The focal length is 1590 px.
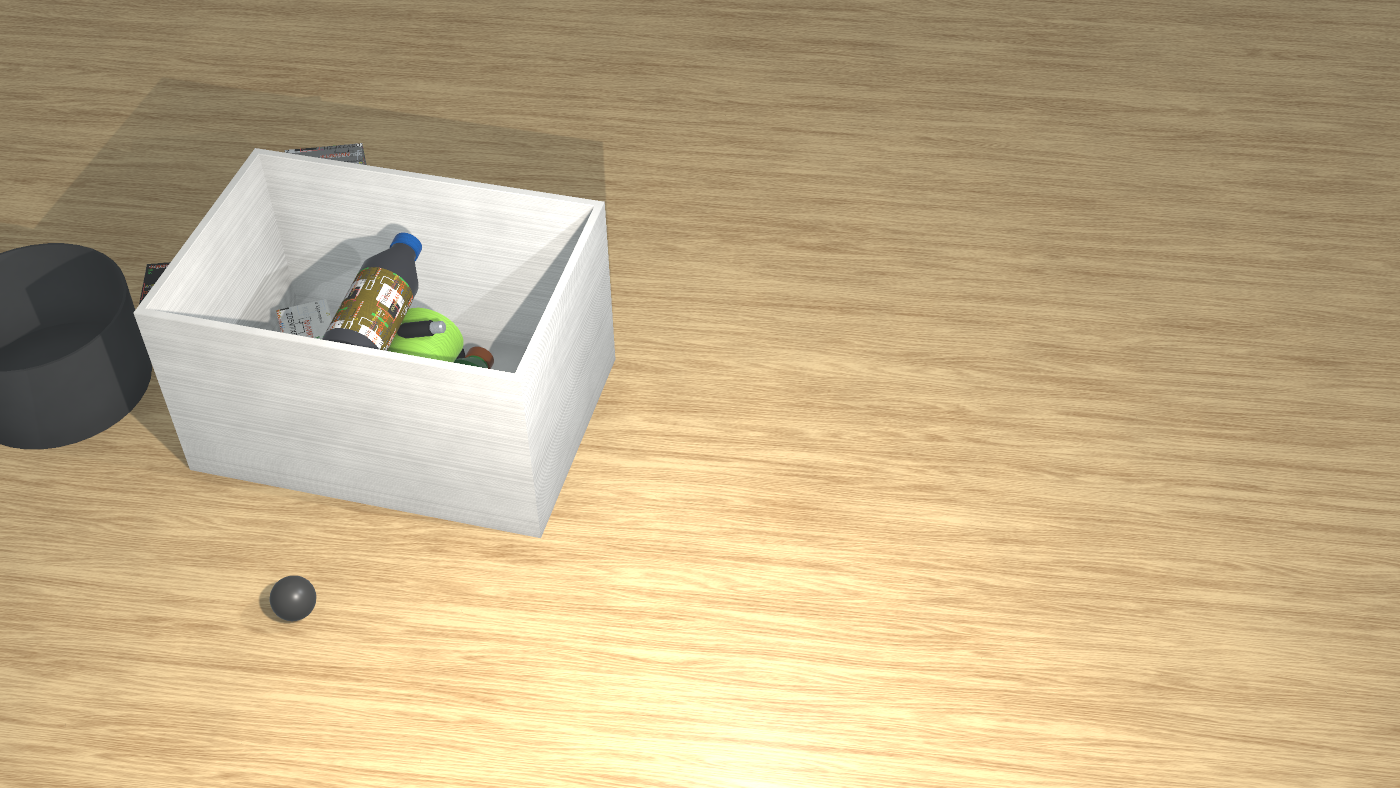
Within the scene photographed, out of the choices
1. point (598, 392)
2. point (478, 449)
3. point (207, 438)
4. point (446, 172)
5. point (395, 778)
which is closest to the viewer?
point (395, 778)

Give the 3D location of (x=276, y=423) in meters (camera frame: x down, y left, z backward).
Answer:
(0.029, 0.412, -1.548)

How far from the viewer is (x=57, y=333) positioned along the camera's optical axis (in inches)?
70.11

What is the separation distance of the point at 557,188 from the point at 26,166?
0.674 meters

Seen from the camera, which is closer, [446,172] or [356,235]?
[356,235]

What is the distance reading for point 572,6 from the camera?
2247 mm

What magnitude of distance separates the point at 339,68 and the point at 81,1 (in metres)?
0.433

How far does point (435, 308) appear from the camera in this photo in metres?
1.751

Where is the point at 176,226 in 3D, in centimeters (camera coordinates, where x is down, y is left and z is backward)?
(-20.2, 63.0, -191.6)

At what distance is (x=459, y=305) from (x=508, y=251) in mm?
112

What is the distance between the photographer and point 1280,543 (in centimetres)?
155.7

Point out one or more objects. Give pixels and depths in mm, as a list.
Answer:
- plug [421,329]: 1559 mm

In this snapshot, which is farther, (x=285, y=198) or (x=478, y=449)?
(x=285, y=198)

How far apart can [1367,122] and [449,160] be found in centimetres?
117.0

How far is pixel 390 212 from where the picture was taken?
166.5 centimetres

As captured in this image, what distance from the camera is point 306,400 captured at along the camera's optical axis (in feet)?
4.957

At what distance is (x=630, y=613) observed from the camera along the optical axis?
150.7cm

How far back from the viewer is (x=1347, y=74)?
83.07 inches
